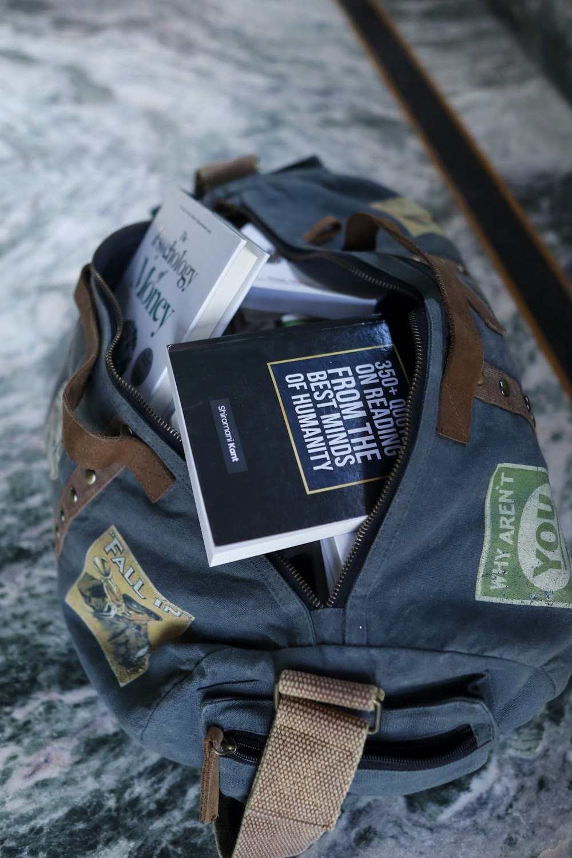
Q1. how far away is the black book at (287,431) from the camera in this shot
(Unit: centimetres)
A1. 65.7 cm

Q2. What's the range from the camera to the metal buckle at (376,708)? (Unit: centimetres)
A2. 63.9 cm

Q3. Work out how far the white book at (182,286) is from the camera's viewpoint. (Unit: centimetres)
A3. 72.3 cm

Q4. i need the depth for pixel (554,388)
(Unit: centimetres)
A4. 92.0 cm

